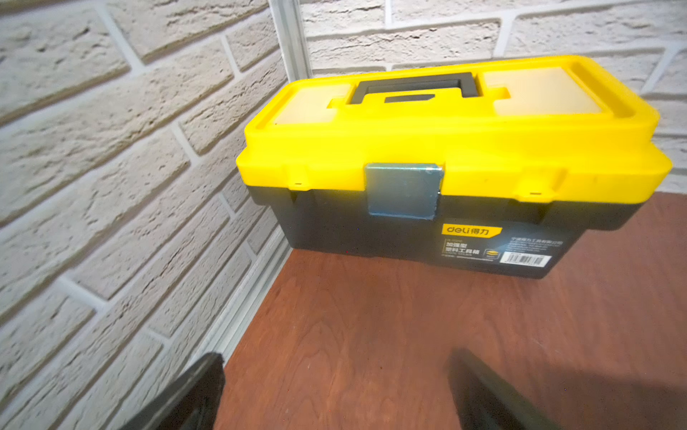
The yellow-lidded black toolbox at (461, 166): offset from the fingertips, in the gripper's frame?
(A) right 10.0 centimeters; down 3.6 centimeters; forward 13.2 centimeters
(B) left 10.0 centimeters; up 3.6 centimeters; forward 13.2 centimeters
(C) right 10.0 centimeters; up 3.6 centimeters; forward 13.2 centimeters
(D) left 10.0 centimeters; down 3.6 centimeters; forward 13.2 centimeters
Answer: C
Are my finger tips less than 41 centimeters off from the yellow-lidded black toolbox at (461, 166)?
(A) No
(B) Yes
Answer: B
